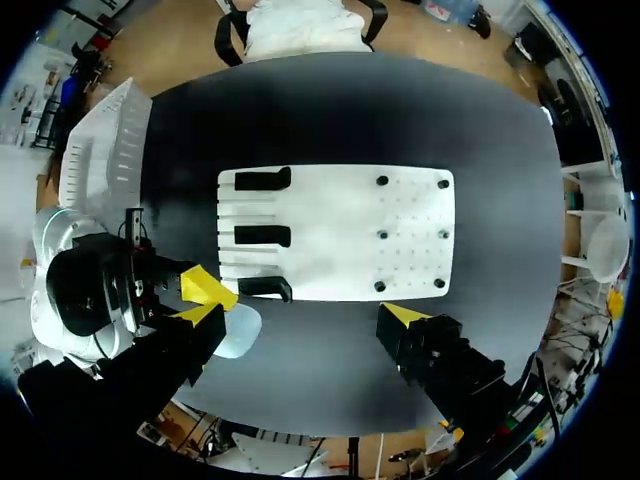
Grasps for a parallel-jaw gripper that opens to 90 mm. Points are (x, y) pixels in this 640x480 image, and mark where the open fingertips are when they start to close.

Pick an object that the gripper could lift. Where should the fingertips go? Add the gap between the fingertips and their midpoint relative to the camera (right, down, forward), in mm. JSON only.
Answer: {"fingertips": [[267, 267], [269, 298]], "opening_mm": 39, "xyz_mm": [-47, 59, 242]}

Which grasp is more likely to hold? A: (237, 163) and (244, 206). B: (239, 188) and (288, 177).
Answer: A

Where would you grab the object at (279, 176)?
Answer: [[266, 201], [267, 164]]

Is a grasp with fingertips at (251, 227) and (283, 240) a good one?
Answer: No

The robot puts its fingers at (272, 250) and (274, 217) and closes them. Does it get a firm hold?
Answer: Yes

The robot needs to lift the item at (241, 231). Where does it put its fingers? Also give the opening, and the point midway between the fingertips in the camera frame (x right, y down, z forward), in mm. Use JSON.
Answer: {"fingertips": [[266, 215], [267, 251]], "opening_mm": 41, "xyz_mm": [-47, 1, 237]}

